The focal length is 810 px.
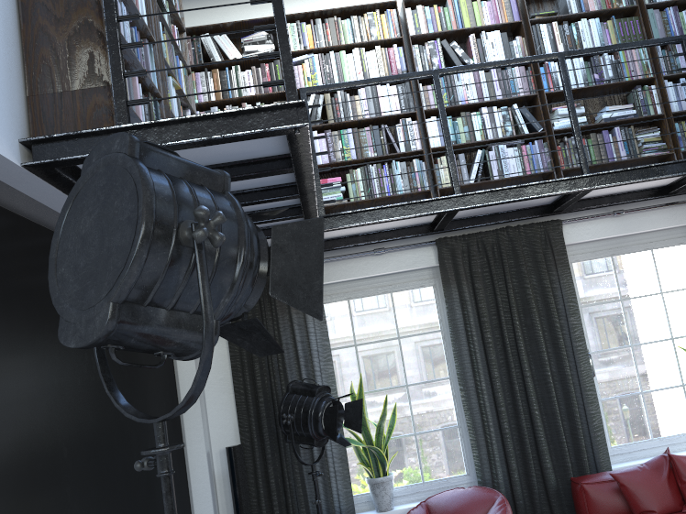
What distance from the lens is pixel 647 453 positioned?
19.2 ft

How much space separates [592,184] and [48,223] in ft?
10.7

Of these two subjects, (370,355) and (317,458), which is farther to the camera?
(370,355)

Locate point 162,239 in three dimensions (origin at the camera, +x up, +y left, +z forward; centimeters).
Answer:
(3, 30, 136)

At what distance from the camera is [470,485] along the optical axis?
5809 millimetres

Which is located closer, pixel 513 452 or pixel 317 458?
pixel 317 458

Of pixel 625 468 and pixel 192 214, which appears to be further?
pixel 625 468

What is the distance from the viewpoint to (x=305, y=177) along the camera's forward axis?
3.49m

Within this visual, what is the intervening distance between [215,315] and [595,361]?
196 inches

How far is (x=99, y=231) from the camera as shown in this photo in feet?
4.66

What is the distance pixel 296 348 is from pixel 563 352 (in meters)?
1.86

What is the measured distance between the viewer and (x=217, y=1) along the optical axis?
612 cm

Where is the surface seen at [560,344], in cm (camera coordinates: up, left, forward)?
(-62, -152, 567)

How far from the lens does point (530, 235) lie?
19.1ft

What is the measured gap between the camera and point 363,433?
18.4 feet

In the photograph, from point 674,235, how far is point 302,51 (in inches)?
123

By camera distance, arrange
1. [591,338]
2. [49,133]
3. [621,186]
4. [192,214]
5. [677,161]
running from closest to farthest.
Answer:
[192,214] < [49,133] < [677,161] < [621,186] < [591,338]

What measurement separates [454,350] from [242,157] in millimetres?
2929

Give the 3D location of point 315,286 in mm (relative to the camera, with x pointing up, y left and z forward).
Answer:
(-56, 52, 1598)

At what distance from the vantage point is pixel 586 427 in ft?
18.6

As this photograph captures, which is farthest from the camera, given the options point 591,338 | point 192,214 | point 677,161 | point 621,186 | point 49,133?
point 591,338

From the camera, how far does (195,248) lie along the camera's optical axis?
137 cm

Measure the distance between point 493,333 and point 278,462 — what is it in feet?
5.65
